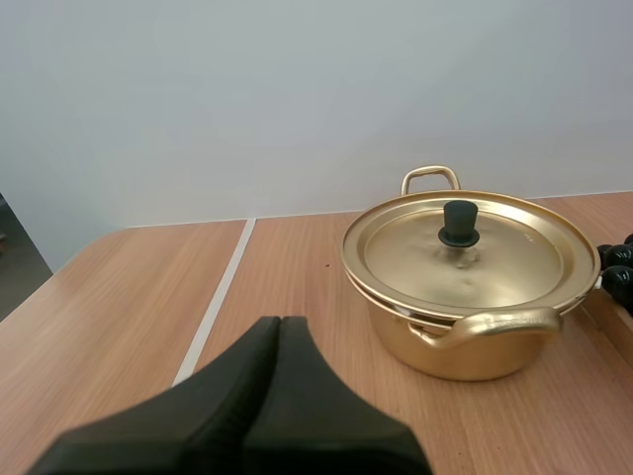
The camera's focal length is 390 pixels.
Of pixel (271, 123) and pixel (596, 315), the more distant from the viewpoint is pixel (271, 123).
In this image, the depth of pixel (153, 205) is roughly 20.3 in.
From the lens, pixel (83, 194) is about 20.2 in away.
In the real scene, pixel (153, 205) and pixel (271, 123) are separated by 8.0 in, point to point.
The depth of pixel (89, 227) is 21.2 in.
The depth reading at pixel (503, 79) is 16.0 in.
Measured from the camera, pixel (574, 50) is 15.2 in away.
